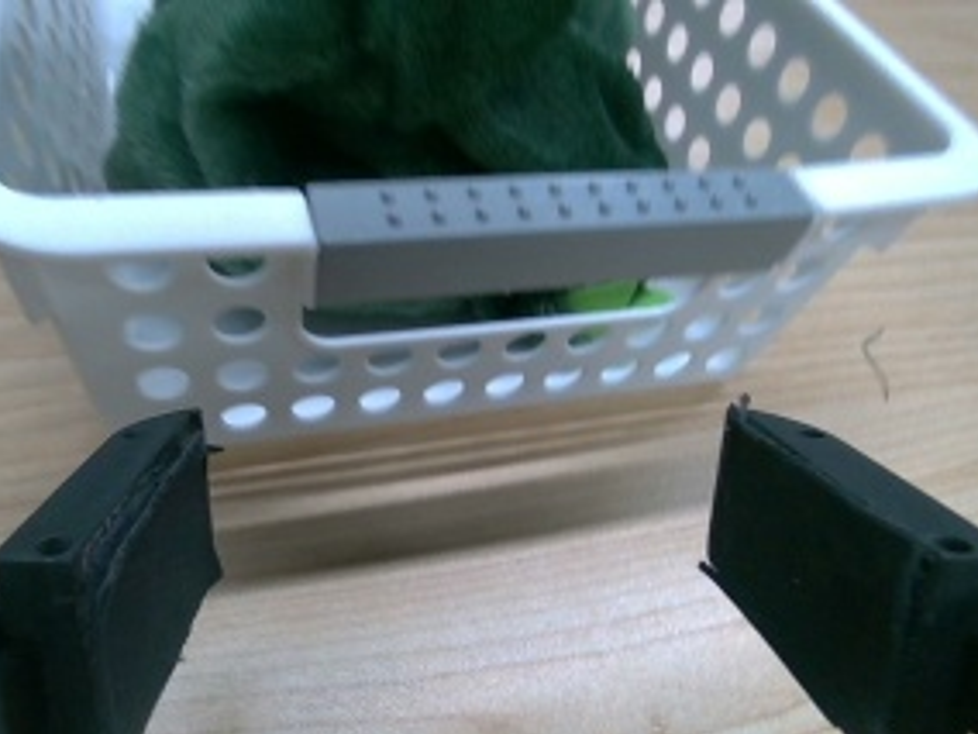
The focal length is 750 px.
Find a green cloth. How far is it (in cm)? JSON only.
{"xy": [380, 87], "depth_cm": 13.0}
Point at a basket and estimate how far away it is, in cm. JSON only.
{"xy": [53, 242], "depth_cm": 9.3}
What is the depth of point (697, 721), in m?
0.143
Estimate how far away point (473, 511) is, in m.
0.164
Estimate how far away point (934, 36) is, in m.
0.333
